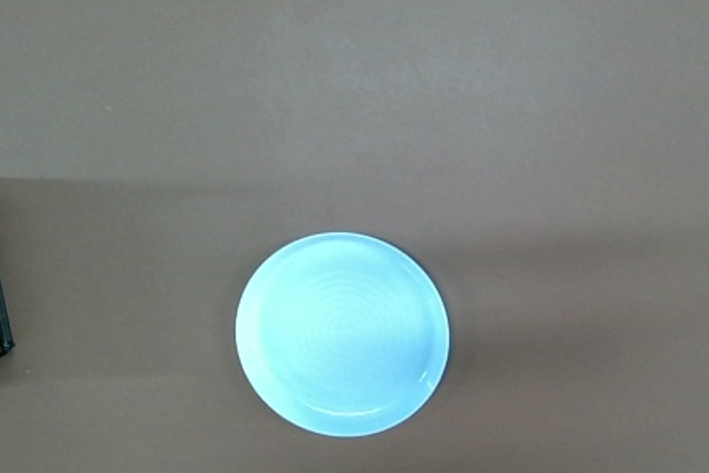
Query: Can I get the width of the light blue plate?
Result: roughly 18.8 cm
